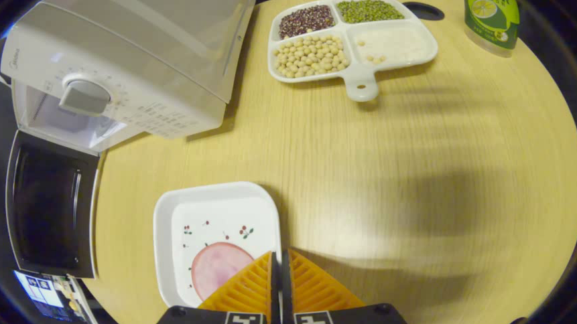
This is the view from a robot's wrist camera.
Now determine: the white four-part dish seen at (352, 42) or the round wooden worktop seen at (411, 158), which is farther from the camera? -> The white four-part dish
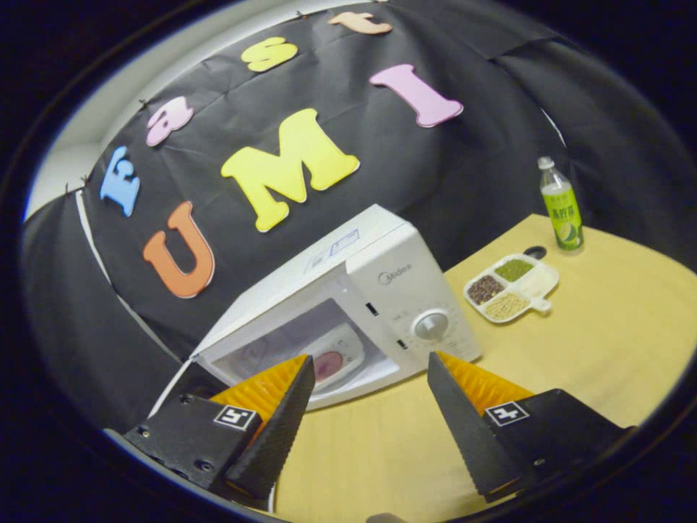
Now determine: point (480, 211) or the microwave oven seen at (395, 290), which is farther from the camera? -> Point (480, 211)
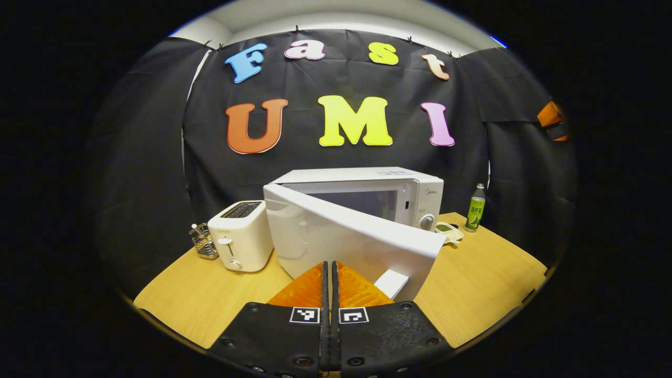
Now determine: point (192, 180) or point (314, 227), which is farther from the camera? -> Point (192, 180)
